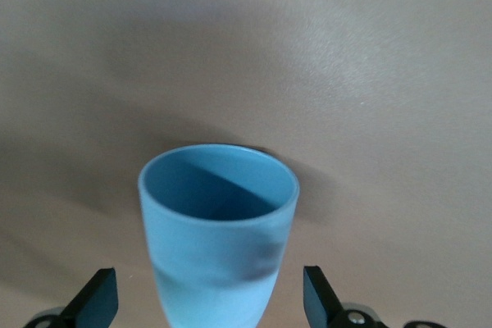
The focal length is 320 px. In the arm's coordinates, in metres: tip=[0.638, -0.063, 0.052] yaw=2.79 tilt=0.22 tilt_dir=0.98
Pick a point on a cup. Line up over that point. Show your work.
Cup: pixel (217, 201)
Spot straight below the gripper: (210, 272)
Offset right in the picture ≈ 0.001 m
Offset up in the picture ≈ 0.021 m
Picture right, in the arm's axes = (cos(yaw), sin(yaw)) = (cos(2.79), sin(2.79)) = (-0.939, 0.344)
Picture up, in the arm's axes = (-sin(yaw), cos(yaw)) = (-0.344, -0.939)
Move = offset right * picture right + offset up * picture up = 0.001 * (-0.939, 0.344) + 0.021 * (-0.344, -0.939) = (-0.008, -0.019) m
New position = tip + move = (0.638, -0.063) + (-0.008, -0.019) = (0.630, -0.082) m
Distance to move = sqrt((-0.008)^2 + (-0.019)^2) = 0.021 m
Lined up already (within 0.02 m)? 0.021 >= 0.02, so no
